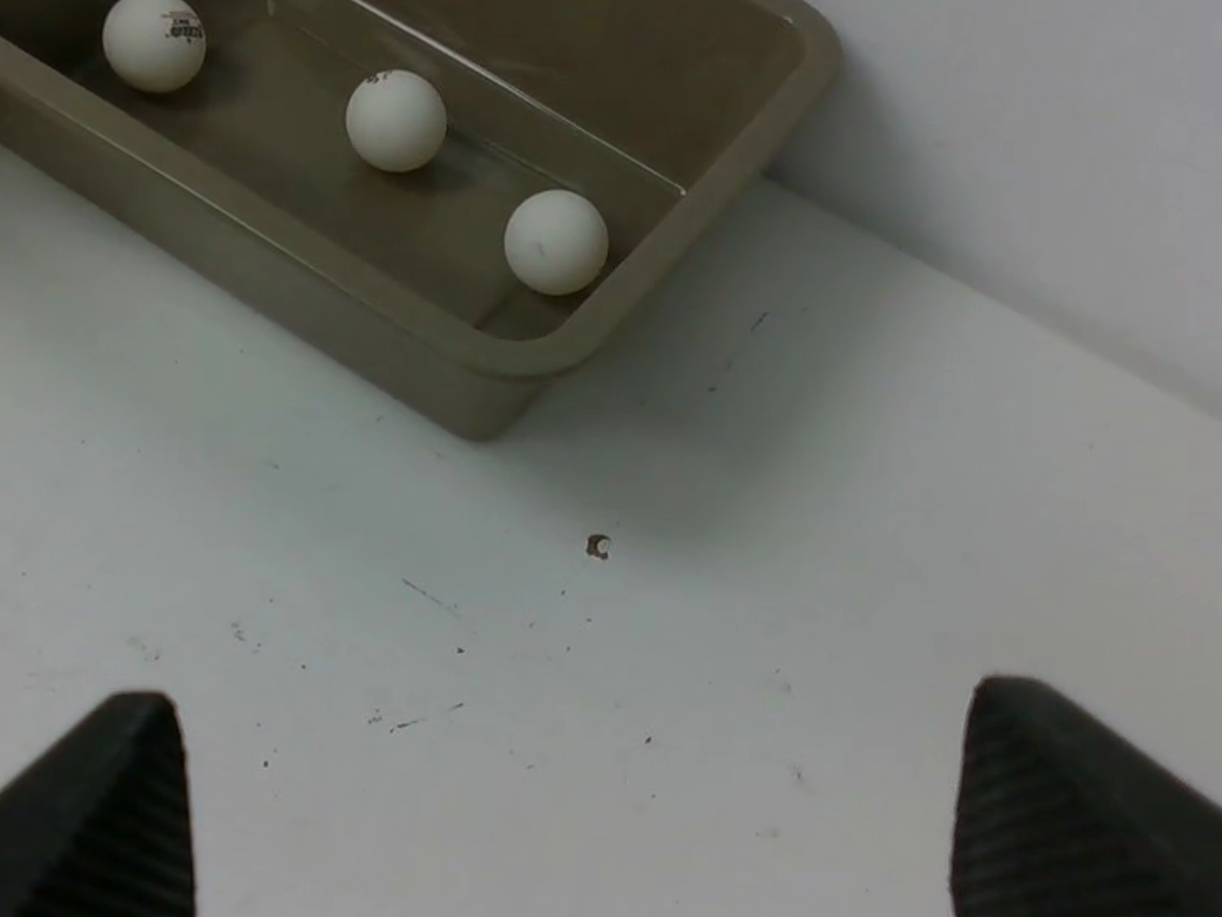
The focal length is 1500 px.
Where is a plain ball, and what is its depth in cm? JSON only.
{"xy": [153, 24], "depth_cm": 58.6}
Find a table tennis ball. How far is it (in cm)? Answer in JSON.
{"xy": [397, 107], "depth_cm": 58.7}
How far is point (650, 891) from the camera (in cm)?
45.7
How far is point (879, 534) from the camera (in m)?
0.549
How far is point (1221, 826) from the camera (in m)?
0.092
